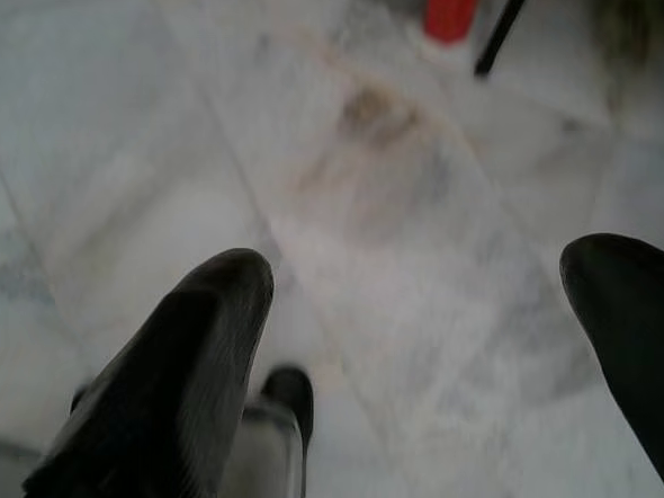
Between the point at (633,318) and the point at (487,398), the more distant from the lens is the point at (487,398).
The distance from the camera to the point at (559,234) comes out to 64.0 centimetres.
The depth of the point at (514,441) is 60.0 centimetres.
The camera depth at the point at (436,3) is 62.7 centimetres.
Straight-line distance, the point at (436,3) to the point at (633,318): 66.0 centimetres.
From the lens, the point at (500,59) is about 70.0 centimetres away.
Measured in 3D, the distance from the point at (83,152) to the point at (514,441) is 74.1 centimetres.
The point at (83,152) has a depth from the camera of 68.8 centimetres.
